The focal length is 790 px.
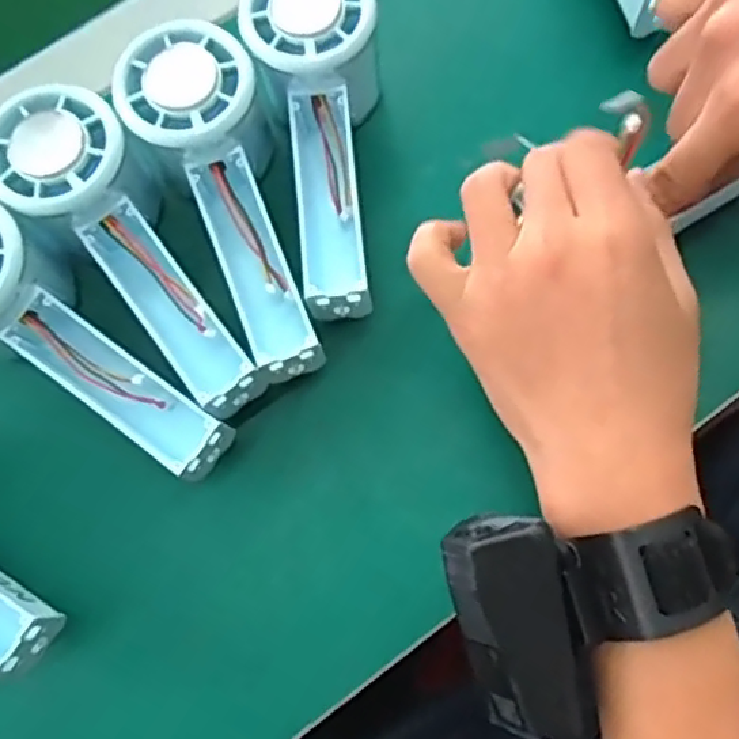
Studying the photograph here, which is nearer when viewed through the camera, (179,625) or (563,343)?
(563,343)

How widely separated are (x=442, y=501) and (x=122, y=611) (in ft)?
0.464

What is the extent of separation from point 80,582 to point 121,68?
0.702 feet

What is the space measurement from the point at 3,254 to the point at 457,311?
0.179 metres

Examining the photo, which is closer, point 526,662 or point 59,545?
point 526,662

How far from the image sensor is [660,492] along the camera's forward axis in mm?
254

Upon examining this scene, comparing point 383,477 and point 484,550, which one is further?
point 383,477

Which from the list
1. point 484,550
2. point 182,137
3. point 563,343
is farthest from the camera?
point 182,137

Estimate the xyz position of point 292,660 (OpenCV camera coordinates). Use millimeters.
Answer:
(-32, 122, 334)

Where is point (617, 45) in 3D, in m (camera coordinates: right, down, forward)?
(0.128, -0.167, 0.405)

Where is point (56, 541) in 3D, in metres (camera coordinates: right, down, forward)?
(-0.132, 0.073, 0.343)

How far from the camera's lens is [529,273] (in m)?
0.268

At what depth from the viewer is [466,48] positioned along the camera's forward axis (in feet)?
1.383

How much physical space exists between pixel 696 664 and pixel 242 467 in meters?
0.197

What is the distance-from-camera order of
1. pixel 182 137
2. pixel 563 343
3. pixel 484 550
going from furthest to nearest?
pixel 182 137 > pixel 563 343 > pixel 484 550

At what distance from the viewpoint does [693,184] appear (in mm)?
299

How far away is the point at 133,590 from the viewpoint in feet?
1.112

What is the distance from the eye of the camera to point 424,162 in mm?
407

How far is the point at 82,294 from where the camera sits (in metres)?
0.365

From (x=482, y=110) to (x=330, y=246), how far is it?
4.90 inches

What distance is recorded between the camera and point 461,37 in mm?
422

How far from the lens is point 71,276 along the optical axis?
1.198 ft

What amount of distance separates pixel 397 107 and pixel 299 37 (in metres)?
0.090
